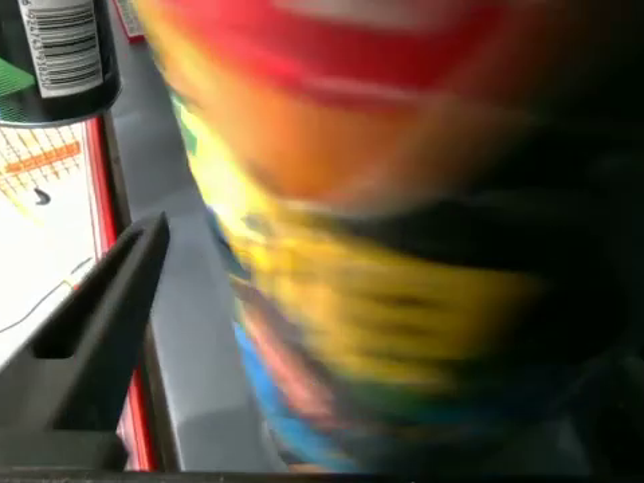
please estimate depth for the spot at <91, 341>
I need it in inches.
3.0 in
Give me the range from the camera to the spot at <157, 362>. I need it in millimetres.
180 mm
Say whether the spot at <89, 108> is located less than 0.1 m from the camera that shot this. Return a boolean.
false
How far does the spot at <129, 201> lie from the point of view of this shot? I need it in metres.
0.227 m
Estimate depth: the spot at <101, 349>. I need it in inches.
3.1 in
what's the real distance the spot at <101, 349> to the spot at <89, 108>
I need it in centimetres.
13.4 cm
